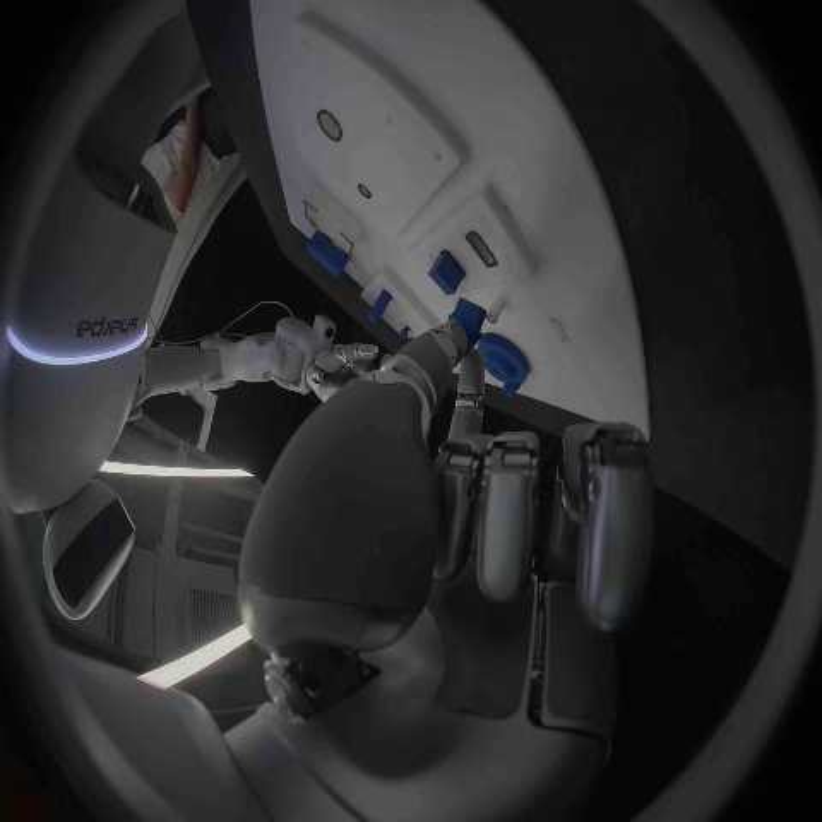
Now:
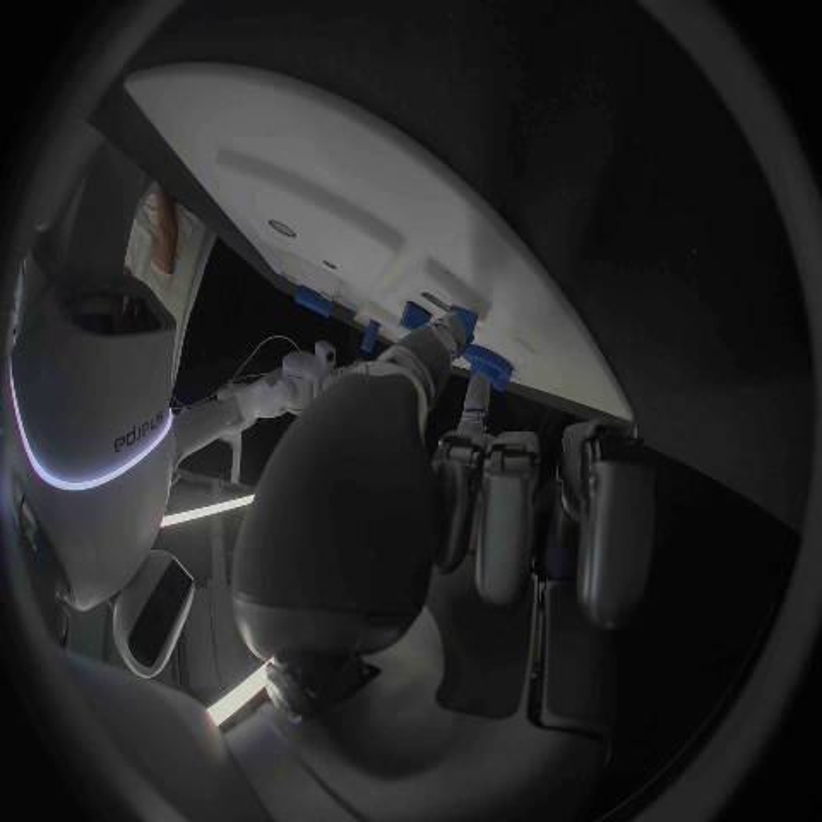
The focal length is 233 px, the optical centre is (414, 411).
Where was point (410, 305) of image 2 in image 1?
[443, 256]
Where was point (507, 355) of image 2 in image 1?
[529, 348]
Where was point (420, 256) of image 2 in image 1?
[480, 183]
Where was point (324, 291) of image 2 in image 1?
[342, 239]
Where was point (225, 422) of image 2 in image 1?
[202, 373]
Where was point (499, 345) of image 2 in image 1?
[524, 332]
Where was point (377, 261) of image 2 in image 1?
[429, 178]
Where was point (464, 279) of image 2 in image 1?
[521, 223]
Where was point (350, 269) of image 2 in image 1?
[387, 198]
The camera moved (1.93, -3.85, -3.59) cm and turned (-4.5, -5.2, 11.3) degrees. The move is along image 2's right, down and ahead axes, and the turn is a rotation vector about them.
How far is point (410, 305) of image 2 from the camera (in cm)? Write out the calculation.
Match in image 1: (443, 256)
Lens distortion: too large to triangulate
Depth ≈ 18.0 cm
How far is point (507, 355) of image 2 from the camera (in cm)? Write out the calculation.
Match in image 1: (529, 348)
Lens distortion: too large to triangulate
Depth ≈ 21.6 cm
